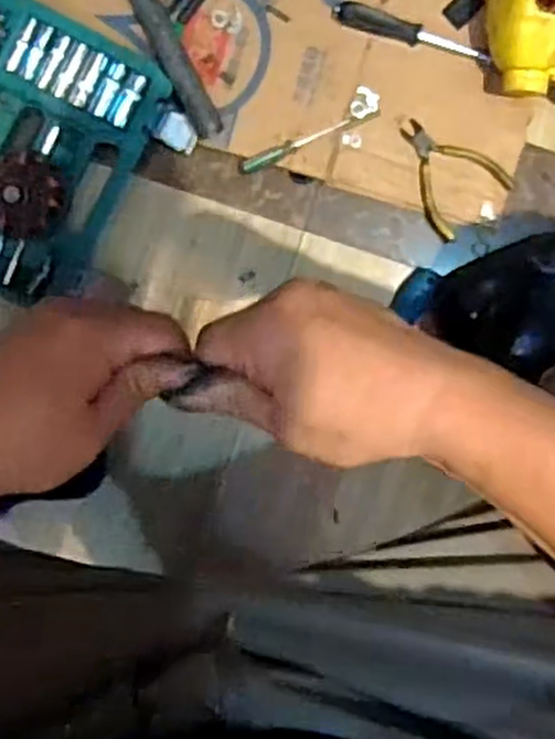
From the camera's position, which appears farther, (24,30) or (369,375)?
(24,30)

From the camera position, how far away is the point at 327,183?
77.1 cm

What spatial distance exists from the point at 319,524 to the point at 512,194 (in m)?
0.37

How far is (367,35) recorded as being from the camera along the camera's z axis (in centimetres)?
74.2

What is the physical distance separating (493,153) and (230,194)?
26.1 cm

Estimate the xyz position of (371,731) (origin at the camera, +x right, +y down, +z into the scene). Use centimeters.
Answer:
(4.4, 16.5, 38.4)

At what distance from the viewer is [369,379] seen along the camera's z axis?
1.079ft

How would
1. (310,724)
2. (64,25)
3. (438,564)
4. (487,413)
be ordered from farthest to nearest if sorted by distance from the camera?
(64,25)
(438,564)
(310,724)
(487,413)

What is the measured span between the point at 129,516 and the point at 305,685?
1.363 feet

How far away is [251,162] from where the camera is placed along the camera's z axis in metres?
0.77

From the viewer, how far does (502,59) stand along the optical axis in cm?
69.1

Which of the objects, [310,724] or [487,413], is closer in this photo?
[487,413]

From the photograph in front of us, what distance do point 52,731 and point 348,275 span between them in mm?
505

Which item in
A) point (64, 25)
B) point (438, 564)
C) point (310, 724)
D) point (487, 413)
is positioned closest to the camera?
point (487, 413)

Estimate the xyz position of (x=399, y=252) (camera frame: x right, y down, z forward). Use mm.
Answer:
(120, -115, 783)

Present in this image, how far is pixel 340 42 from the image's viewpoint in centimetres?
74.7

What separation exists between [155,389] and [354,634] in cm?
15.8

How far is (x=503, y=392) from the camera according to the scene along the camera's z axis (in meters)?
0.32

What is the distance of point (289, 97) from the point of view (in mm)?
757

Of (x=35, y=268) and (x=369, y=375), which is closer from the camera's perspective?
(x=369, y=375)

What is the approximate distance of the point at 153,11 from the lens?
0.73 m

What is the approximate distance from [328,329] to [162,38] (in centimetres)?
50.9

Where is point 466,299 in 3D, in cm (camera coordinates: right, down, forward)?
(17.5, -6.5, 73.7)
